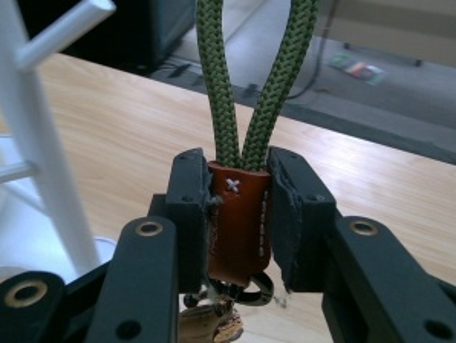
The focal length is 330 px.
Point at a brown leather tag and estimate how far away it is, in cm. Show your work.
Position in the image: (237, 242)
Edges: (239, 170), (239, 285)
Apparent size = 285 - 170 = 115 px
True size ≈ 3.4 cm
Depth = focal length * true size / apparent size = 330 * 3.4 / 115 = 9.8 cm
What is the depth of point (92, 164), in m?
0.354
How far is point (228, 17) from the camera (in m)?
2.305
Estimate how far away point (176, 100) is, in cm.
44.5
